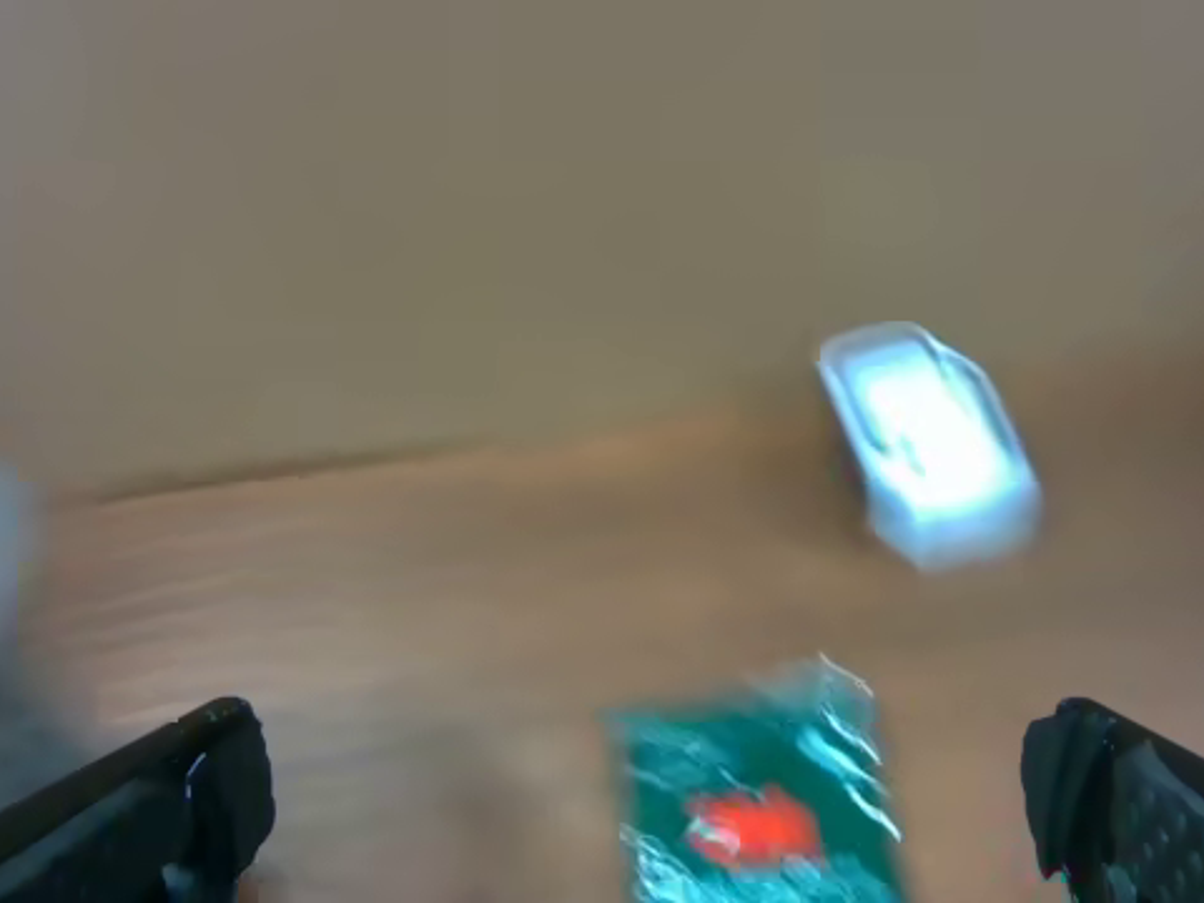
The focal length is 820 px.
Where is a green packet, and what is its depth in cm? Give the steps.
Position in the image: (756, 826)
Edge pixels: (624, 807), (881, 779)
Span in the image = √((881 − 624)² + (807 − 779)²) = 259 px
Real span ≈ 14.4 cm
Depth = focal length × real span / span in the image = 820 × 14.4 / 259 = 45.6 cm
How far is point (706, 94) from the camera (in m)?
0.47
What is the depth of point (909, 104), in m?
0.49
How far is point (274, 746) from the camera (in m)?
0.49
